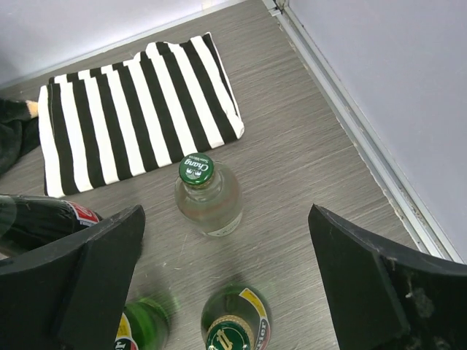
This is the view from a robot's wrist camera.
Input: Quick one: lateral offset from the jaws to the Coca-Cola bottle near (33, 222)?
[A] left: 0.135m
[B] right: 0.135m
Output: [A]
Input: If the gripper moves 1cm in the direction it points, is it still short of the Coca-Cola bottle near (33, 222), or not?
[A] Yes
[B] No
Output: [A]
